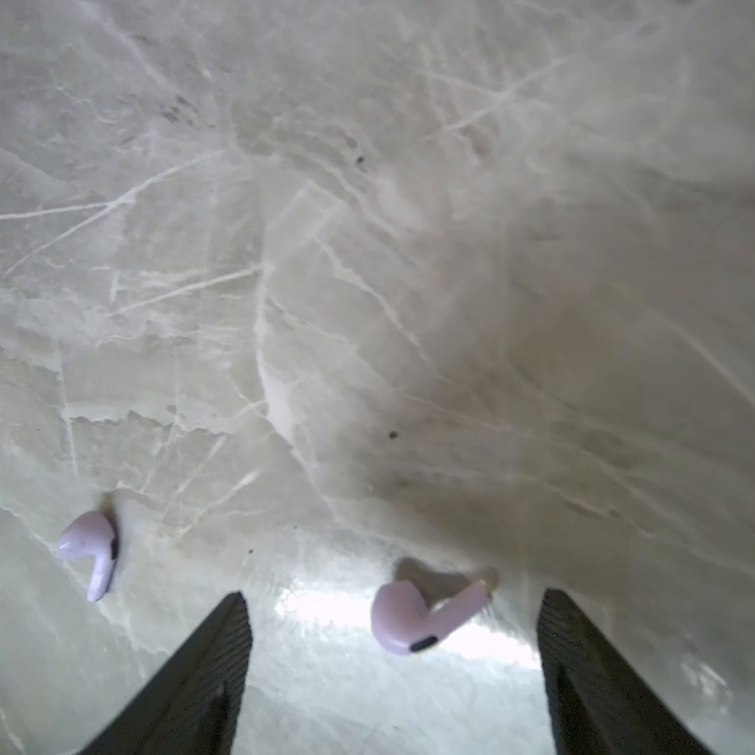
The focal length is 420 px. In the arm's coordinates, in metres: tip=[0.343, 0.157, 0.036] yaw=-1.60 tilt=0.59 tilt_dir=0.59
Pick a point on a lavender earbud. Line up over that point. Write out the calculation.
Lavender earbud: at (89, 536)
Spot straight below the gripper: (421, 569)
Gap right in the image ≈ -0.121 m
Gap up in the image ≈ -0.004 m
Image right, in the arm's axes = (cos(yaw), sin(yaw)) = (cos(-1.60), sin(-1.60)) = (-0.029, -1.000)
Image up, in the arm's axes = (-sin(yaw), cos(yaw)) = (1.000, -0.029)
Move = gap right · image right + gap up · image up = -0.121 · (-0.029, -1.000) + (-0.004) · (1.000, -0.029) = (0.000, 0.121) m
New position = tip + move = (0.343, 0.157) + (0.000, 0.121) = (0.343, 0.278) m
Length of the move = √(0.000² + 0.121²) = 0.121 m
Lined up before the move (within 0.02 m)? 0.121 ≥ 0.02, so no
